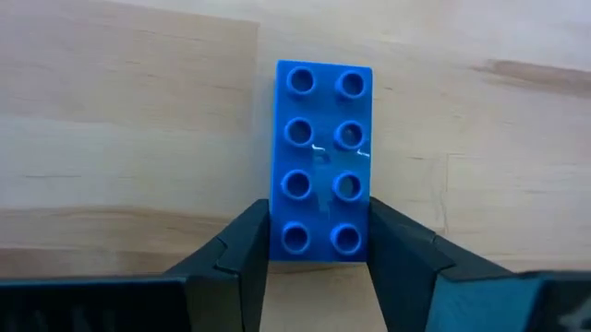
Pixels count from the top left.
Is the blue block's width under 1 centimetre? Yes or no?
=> no
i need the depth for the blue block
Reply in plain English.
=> In this image, the depth of the blue block is roughly 10.1 centimetres.
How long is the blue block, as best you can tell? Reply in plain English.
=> Tip to tip, the blue block measures about 6.5 centimetres.
